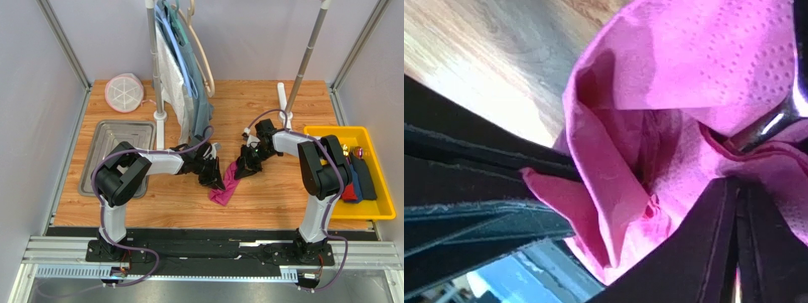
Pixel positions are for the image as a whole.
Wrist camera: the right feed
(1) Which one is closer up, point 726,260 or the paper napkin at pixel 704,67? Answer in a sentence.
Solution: Between point 726,260 and the paper napkin at pixel 704,67, the one that comes first in depth is point 726,260.
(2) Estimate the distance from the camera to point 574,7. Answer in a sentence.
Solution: Point 574,7 sits 168 mm from the camera.
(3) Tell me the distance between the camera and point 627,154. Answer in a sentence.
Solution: From where the picture was taken, point 627,154 is about 157 mm away.
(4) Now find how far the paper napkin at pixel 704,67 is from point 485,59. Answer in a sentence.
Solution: As the crow flies, point 485,59 to the paper napkin at pixel 704,67 is 152 mm.
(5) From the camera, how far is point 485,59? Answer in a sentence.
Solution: The distance from the camera to point 485,59 comes out to 257 mm.
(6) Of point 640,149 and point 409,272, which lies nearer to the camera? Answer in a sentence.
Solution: Of point 640,149 and point 409,272, nearest the camera position is point 640,149.
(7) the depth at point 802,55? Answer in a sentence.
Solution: The depth of point 802,55 is 87 mm.
